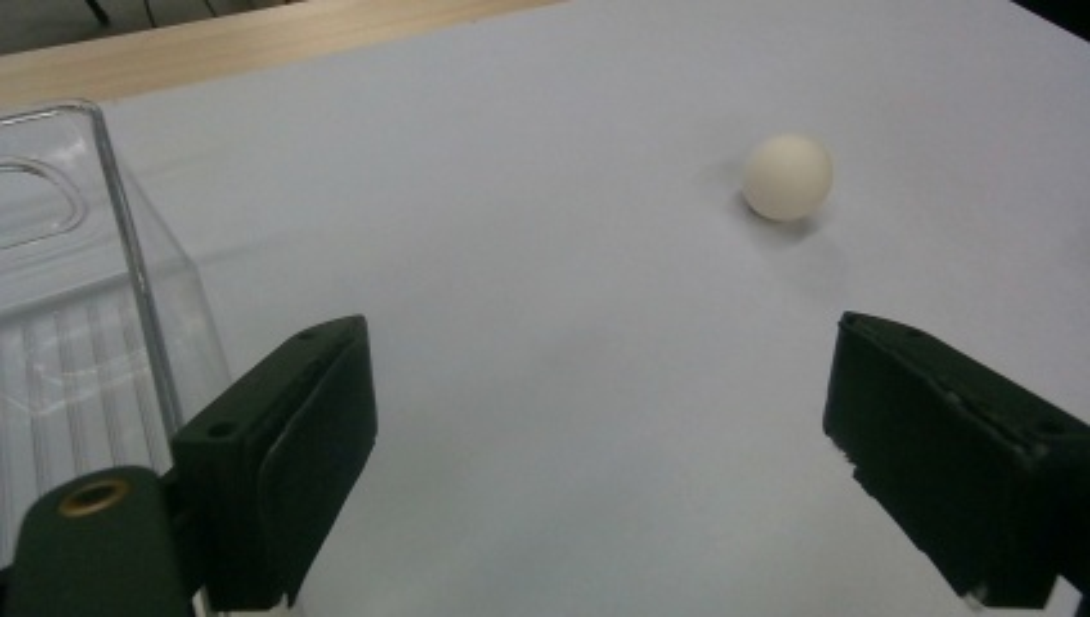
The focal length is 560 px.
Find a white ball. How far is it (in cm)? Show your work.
Position in the image: (785, 178)
Opposite edges: (741, 178), (831, 178)
Size in pixels = 831 - 741 = 90 px
Real size: about 3.8 cm
Depth = focal length * real size / size in pixels = 560 * 3.8 / 90 = 23.6 cm
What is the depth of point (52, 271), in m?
0.218
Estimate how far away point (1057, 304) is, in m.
0.259
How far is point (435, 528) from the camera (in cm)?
18.0
